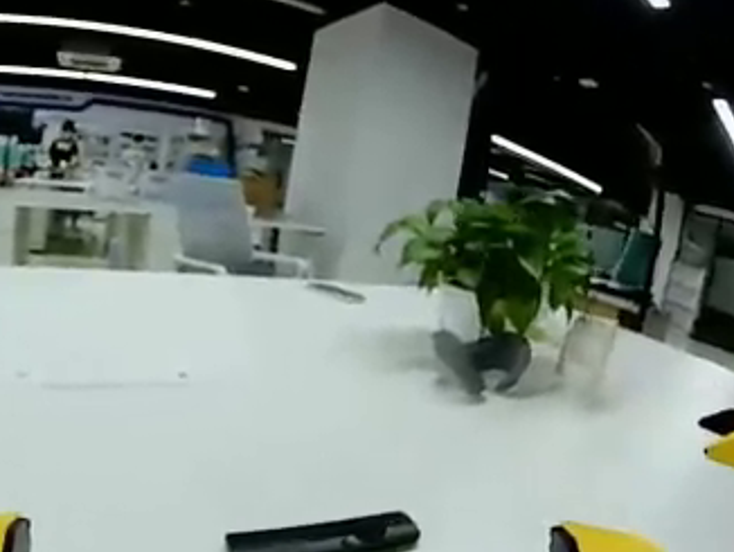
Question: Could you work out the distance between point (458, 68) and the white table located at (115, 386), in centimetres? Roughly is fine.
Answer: The actual distance between point (458, 68) and the white table located at (115, 386) is close to 310 centimetres.

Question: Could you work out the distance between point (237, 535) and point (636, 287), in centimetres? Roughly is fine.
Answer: The actual distance between point (237, 535) and point (636, 287) is close to 181 centimetres.

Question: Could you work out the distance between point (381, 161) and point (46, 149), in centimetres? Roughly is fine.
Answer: The actual distance between point (381, 161) and point (46, 149) is close to 301 centimetres.

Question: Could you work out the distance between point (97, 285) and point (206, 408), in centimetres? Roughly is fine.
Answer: The actual distance between point (97, 285) and point (206, 408) is close to 53 centimetres.

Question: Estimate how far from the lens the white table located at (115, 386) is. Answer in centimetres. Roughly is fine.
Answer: From the viewpoint of this photo, the white table located at (115, 386) is 48 centimetres away.

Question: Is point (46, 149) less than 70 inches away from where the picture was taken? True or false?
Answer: false

